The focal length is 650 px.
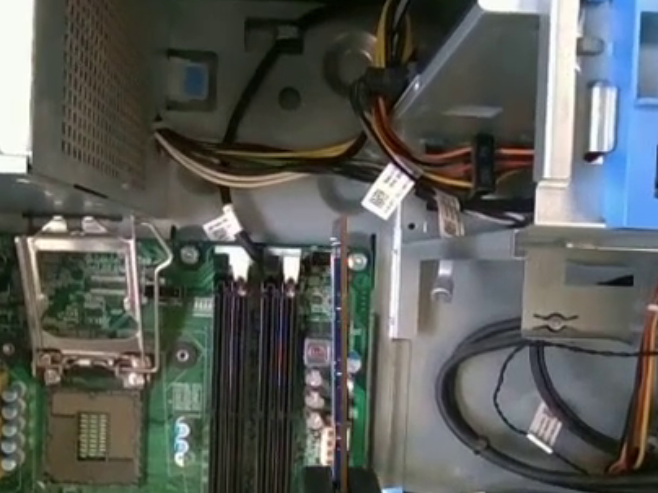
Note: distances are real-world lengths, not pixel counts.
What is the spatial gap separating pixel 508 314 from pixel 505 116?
0.104 metres

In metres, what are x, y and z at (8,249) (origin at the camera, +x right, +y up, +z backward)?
(-0.136, -0.001, -0.267)

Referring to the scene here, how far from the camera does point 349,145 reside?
278 mm

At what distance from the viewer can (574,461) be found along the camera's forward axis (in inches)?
11.30

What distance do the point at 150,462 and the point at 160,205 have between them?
4.38 inches

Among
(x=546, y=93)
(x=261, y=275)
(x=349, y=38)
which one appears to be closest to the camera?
(x=546, y=93)

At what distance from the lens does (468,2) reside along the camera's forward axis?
0.148 metres

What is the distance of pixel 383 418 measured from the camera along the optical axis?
0.290m

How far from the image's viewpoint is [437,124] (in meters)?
0.243

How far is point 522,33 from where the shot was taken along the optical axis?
0.151 m

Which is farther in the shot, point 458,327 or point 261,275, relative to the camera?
point 458,327

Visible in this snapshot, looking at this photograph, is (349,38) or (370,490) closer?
(370,490)

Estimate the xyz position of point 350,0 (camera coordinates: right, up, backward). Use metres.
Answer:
(0.009, 0.105, -0.283)

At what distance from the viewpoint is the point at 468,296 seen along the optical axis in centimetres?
29.6

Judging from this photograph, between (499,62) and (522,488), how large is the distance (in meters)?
0.198

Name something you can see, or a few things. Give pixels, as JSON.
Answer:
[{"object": "thin green ram stick", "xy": [339, 363]}]

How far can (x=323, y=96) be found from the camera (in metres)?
0.288

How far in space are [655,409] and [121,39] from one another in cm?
27.8
